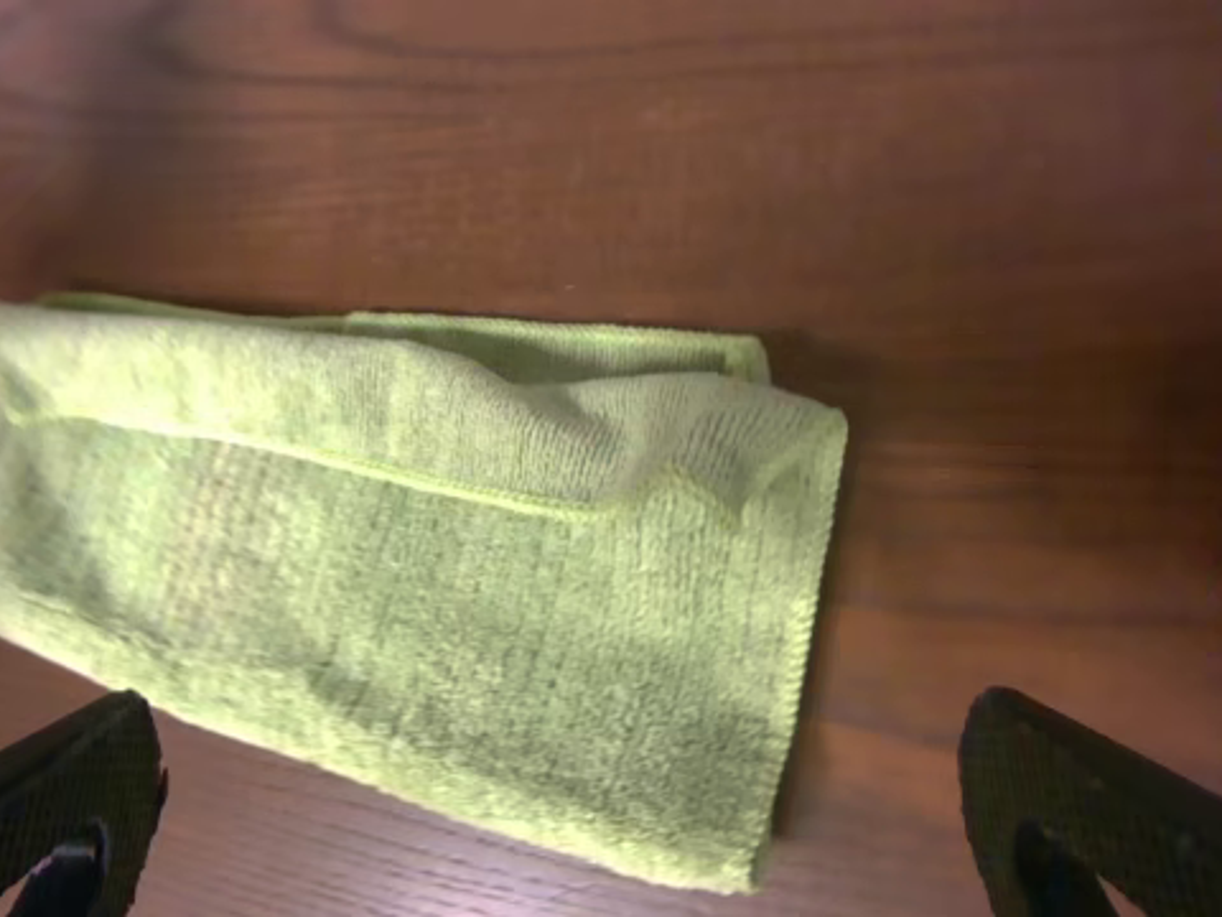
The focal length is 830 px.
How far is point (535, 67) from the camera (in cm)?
26.5
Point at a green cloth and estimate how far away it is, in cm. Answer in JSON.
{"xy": [428, 538], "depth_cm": 23.7}
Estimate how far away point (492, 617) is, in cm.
22.6
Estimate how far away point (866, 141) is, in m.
0.22
